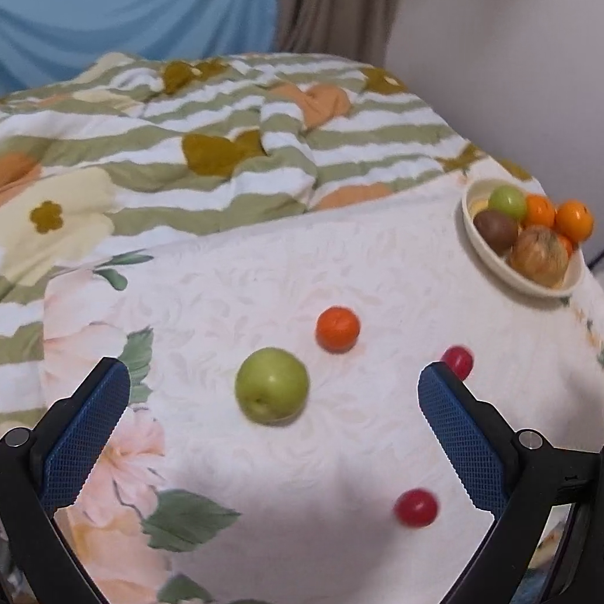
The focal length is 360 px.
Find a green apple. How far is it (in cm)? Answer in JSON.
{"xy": [271, 383], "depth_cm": 22.9}
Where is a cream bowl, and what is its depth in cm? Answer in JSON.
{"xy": [489, 246], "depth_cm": 35.7}
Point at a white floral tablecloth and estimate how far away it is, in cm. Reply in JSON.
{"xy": [337, 459], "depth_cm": 23.8}
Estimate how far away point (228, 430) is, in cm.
24.7
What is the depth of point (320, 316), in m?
0.292
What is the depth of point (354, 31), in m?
1.284
